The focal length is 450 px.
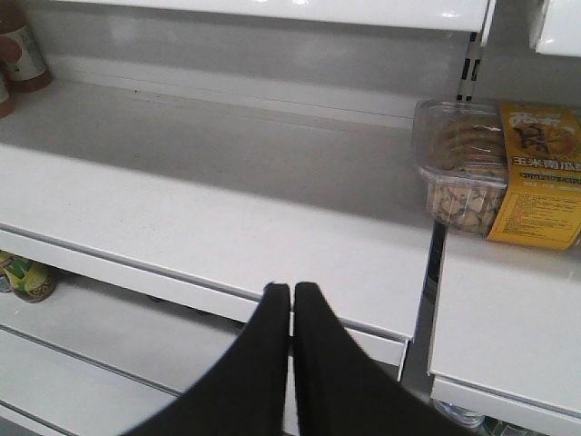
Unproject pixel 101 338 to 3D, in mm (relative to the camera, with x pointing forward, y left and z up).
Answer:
(777, 326, -233)

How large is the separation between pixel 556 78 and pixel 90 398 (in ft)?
2.545

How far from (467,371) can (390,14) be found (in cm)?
28.2

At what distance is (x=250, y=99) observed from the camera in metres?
0.721

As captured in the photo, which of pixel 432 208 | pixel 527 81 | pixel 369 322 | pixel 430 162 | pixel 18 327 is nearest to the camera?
pixel 369 322

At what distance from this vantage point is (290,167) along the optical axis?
1.961 feet

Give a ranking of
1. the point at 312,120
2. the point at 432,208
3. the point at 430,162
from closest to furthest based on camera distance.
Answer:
1. the point at 430,162
2. the point at 432,208
3. the point at 312,120

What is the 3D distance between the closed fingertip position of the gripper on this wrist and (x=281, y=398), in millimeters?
47

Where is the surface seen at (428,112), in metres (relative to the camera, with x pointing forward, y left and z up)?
(0.508, -0.154, 0.102)

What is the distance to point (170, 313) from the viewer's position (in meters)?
0.796

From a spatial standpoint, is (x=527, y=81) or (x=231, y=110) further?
(x=231, y=110)

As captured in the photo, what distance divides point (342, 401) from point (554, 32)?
0.568 ft

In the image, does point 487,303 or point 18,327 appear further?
point 18,327

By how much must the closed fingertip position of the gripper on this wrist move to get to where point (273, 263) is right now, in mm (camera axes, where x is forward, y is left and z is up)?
(344, 18, -33)

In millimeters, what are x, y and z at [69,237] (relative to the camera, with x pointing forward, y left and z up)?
(512, 251, -39)

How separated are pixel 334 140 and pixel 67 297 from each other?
0.587 m

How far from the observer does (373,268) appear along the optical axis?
45.3cm

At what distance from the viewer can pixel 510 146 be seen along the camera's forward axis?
43.5cm

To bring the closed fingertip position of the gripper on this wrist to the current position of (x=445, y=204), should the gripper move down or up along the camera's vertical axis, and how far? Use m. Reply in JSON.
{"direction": "up", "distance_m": 0.028}

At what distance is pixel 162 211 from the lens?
1.772 ft

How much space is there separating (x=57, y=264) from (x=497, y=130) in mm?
506

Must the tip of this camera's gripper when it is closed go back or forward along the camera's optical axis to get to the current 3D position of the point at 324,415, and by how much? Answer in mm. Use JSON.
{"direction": "back", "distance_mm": 58}

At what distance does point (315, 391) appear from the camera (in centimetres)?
7.1

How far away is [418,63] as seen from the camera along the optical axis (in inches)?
23.03

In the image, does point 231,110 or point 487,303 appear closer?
point 487,303

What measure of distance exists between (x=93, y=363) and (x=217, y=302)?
419mm

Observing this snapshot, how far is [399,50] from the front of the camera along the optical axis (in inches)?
22.97
